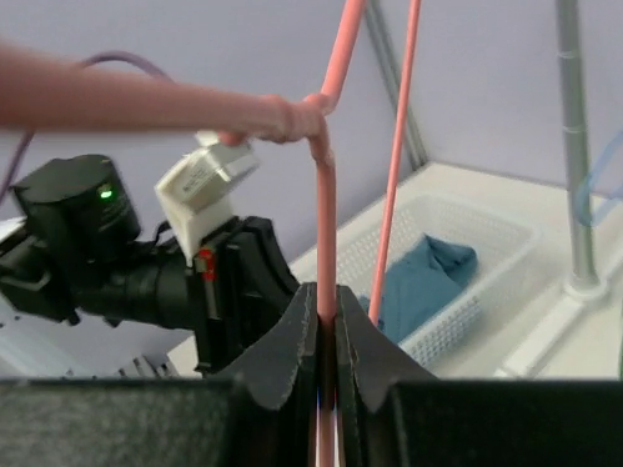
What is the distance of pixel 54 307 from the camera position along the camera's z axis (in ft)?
1.18

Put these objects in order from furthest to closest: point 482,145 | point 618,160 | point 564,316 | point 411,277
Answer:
point 482,145, point 618,160, point 411,277, point 564,316

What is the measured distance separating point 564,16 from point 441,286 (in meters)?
0.36

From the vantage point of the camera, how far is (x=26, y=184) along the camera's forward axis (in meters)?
0.31

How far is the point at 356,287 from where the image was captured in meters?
0.80

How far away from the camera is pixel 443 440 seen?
36mm

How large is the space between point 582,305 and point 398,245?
11.86 inches

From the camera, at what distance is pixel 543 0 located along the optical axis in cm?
68.5

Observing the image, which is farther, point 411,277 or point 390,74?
point 390,74

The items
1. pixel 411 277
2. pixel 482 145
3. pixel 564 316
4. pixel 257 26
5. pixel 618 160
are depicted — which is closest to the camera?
pixel 564 316

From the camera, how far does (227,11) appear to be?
84.1 centimetres

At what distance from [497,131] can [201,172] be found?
0.76m

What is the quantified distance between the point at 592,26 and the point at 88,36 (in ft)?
2.41

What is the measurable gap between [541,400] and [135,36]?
0.87 m

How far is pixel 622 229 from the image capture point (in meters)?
0.71

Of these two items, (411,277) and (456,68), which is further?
(456,68)

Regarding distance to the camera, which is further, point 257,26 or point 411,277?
point 257,26

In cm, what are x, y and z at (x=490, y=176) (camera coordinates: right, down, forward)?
(35.9, -11.4, 96.7)

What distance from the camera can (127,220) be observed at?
0.33m

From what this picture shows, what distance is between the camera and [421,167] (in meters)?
1.13

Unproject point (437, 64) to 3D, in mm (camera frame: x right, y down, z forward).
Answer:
(243, -326, 929)

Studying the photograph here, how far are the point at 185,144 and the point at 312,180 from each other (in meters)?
0.28

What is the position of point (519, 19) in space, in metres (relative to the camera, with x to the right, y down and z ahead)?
(0.321, -0.330, 0.733)
